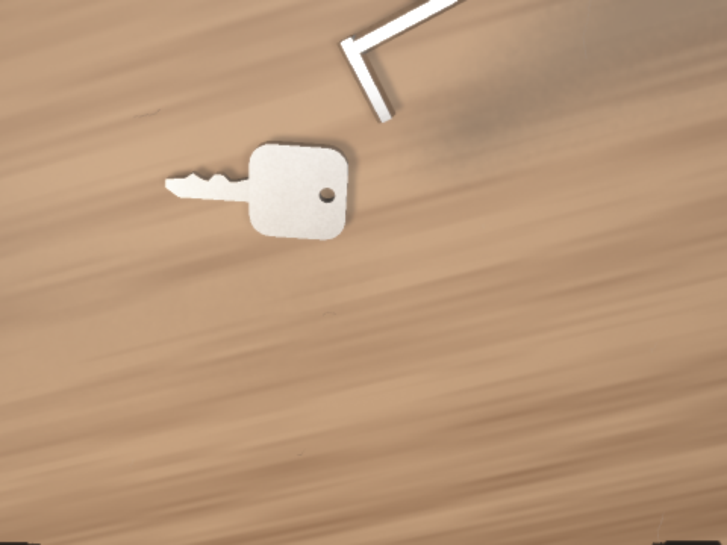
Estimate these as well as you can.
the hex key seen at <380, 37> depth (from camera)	16.3 cm
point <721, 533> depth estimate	23.0 cm
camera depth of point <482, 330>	20.0 cm
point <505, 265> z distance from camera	19.2 cm
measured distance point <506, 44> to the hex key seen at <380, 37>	2.9 cm
